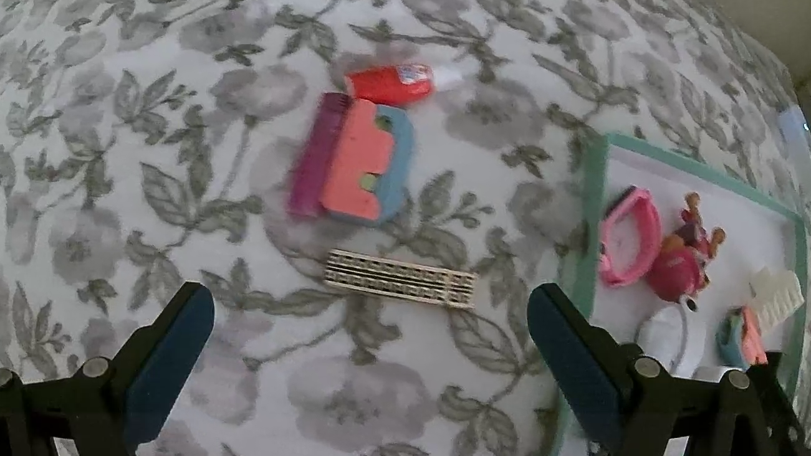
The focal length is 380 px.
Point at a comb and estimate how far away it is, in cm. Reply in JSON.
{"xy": [350, 271], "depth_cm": 19.8}
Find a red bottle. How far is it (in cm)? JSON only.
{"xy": [395, 86], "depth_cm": 23.4}
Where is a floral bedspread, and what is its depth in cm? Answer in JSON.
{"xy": [105, 136], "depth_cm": 24.1}
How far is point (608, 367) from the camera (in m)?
0.07
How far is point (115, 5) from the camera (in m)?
0.29
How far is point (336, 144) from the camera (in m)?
0.22
